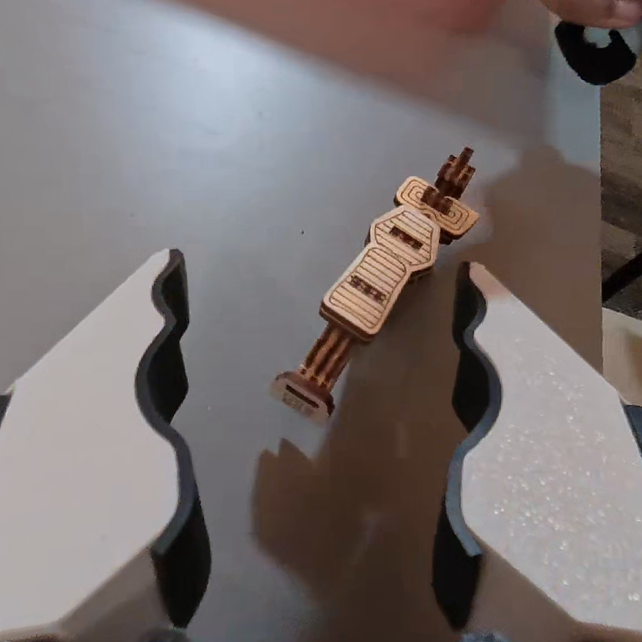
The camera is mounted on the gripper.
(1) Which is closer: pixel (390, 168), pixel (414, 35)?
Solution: Pixel (390, 168).
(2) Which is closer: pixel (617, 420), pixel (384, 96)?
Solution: Pixel (617, 420).
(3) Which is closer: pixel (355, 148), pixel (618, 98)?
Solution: Pixel (355, 148).
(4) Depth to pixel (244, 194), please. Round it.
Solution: Approx. 0.20 m.
